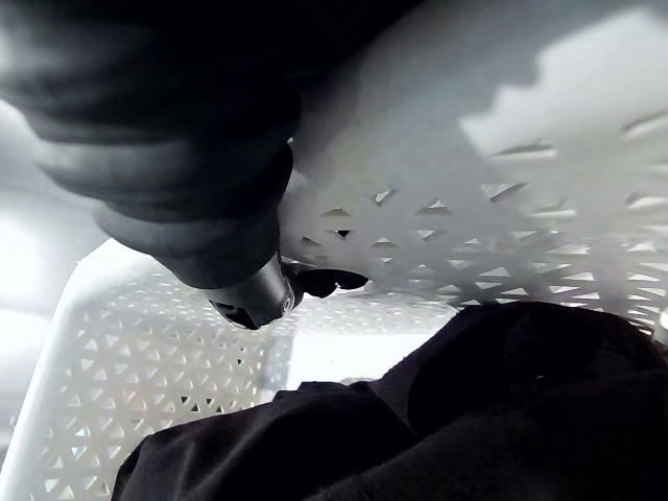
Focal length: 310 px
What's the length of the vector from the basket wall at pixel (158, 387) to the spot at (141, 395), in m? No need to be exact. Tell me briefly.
Somewhere around 0.01 metres.
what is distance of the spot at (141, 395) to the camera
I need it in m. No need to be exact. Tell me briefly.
It's 0.20 metres away.
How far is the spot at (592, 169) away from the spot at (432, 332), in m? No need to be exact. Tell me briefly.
About 0.13 metres, straight-line.
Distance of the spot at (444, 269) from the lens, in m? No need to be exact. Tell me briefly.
It's roughly 0.10 metres from the lens.
